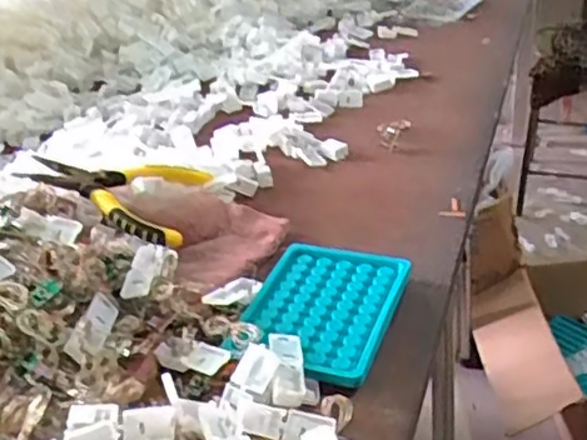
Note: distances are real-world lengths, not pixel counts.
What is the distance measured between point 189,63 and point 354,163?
359 millimetres

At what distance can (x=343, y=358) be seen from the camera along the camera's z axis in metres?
0.476

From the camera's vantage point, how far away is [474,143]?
2.425ft

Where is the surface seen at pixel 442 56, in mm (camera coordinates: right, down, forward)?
(193, -211, 970)

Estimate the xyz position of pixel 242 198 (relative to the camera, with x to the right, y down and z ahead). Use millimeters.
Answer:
(-47, -20, 685)

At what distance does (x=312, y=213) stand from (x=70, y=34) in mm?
509

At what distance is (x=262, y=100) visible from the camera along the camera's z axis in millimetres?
869

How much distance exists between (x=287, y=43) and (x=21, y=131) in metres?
0.364

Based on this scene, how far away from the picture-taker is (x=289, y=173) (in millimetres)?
724

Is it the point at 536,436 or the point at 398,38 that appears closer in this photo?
the point at 398,38

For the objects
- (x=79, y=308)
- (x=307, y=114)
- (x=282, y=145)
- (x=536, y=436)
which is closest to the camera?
(x=79, y=308)

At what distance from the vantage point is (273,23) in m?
1.041

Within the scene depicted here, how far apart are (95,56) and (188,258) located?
0.531 m

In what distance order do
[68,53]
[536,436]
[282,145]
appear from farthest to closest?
[536,436] > [68,53] > [282,145]

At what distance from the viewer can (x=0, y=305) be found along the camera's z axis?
45.6 cm

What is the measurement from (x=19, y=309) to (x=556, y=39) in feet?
4.973

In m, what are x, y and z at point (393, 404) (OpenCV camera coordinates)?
(0.060, 0.111, 0.451)

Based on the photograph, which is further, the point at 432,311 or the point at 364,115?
the point at 364,115

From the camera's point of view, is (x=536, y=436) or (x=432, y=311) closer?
(x=432, y=311)

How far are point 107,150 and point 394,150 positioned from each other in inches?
11.02

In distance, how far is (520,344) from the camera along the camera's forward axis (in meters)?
1.346

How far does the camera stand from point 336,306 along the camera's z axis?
51.7 centimetres

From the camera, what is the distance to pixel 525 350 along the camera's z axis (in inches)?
52.40
